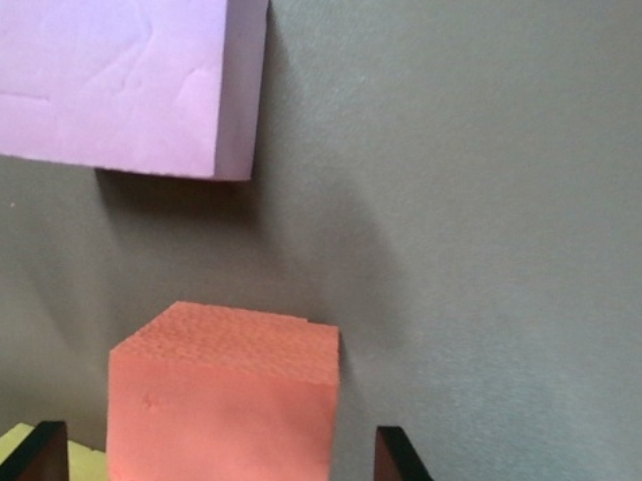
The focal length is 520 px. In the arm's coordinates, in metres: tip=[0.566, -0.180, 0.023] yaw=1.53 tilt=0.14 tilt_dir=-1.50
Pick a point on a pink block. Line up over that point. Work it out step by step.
Pink block: at (122, 46)
Where the gripper would land: (222, 452)
Gap right in the image: about -0.015 m
Gap up in the image: about 0.115 m
Image right, in the arm's axes = (cos(yaw), sin(yaw)) = (cos(1.53), sin(1.53)) = (0.041, 0.999)
Image up, in the arm's axes = (-sin(yaw), cos(yaw)) = (-0.999, 0.041)
Move = gap right * image right + gap up * image up = -0.015 * (0.041, 0.999) + 0.115 * (-0.999, 0.041) = (-0.116, -0.010) m
Goal = tip + move = (0.566, -0.180) + (-0.116, -0.010) = (0.450, -0.190) m
Distance to move = sqrt((-0.116)^2 + (-0.010)^2) = 0.116 m
Lined up before moving (within 0.02 m)? 0.116 >= 0.02, so no
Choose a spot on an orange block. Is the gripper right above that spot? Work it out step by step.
Orange block: at (221, 452)
Where the gripper would land: (222, 452)
Gap right in the image: about 0.006 m
Gap up in the image: about 0.014 m
Image right, in the arm's axes = (cos(yaw), sin(yaw)) = (cos(1.53), sin(1.53)) = (0.041, 0.999)
Image up, in the arm's axes = (-sin(yaw), cos(yaw)) = (-0.999, 0.041)
Move = gap right * image right + gap up * image up = 0.006 * (0.041, 0.999) + 0.014 * (-0.999, 0.041) = (-0.014, 0.007) m
Goal = tip + move = (0.566, -0.180) + (-0.014, 0.007) = (0.552, -0.173) m
Distance to move = sqrt((-0.014)^2 + 0.007^2) = 0.016 m
Lined up (within 0.02 m)? 0.016 < 0.02, so yes
